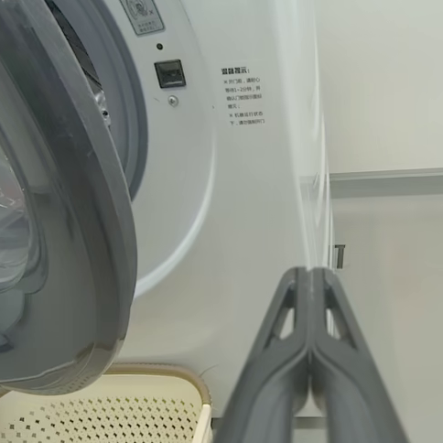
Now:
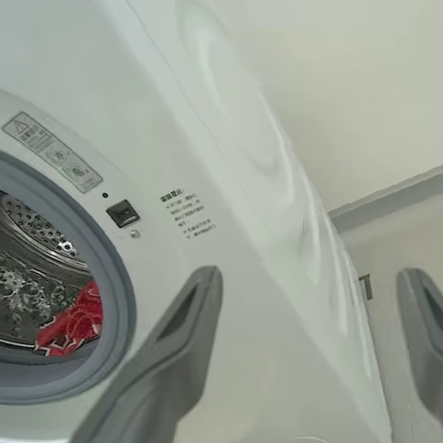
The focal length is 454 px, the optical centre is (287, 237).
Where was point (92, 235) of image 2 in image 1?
[129, 87]
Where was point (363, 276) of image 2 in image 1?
[339, 245]
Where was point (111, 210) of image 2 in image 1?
[159, 66]
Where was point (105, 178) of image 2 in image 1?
[168, 27]
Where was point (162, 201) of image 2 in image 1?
[222, 74]
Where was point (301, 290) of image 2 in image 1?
[308, 223]
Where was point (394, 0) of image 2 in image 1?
out of view
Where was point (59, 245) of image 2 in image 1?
hidden
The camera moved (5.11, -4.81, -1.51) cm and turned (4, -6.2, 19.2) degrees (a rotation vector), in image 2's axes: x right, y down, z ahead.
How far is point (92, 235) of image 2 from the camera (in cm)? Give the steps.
Same point in image 1: (129, 87)
Lens distortion: small
Without the rotation = (129, 87) rotated by (-4, 6.2, -19.2) degrees = (151, 174)
Shift in y = 174 - 235 = -61 px
Pixels from centre = 174 - 237 = -63 px
Depth = (focal length · move down - pixels from centre · move ahead) / shift = (454 · (-4.81) - (-63) · (-1.51)) / (-61) = (-2183.74 - 95.13) / (-61) = -2278.87 / (-61) = 37.4 cm
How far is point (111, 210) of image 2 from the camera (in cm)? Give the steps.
Same point in image 1: (159, 66)
Lens distortion: small
Without the rotation = (159, 66) rotated by (-4, 6.2, -19.2) degrees = (171, 146)
Shift in y = 146 - 210 = -64 px
Pixels from centre = 146 - 237 = -91 px
Depth = (focal length · move down - pixels from centre · move ahead) / shift = (454 · (-4.81) - (-91) · (-1.51)) / (-64) = (-2183.74 - 137.41) / (-64) = -2321.15 / (-64) = 36.3 cm
